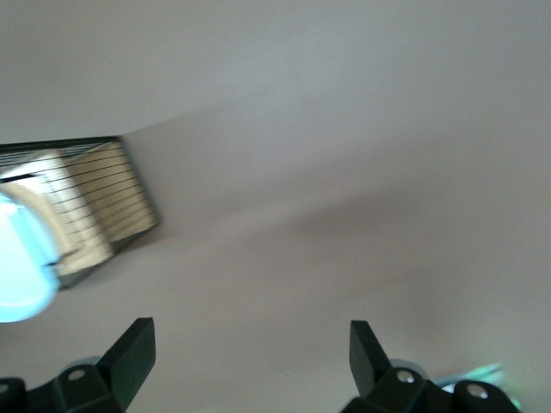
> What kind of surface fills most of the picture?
A plain, pale grey surface
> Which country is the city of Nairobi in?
Kenya
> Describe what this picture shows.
A black wire basket with tan material inside and a rounded light blue object beside it sit at the left of a plain pale grey surface, with two black gripper fingers at the bottom.
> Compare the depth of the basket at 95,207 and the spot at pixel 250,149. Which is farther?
spot at pixel 250,149
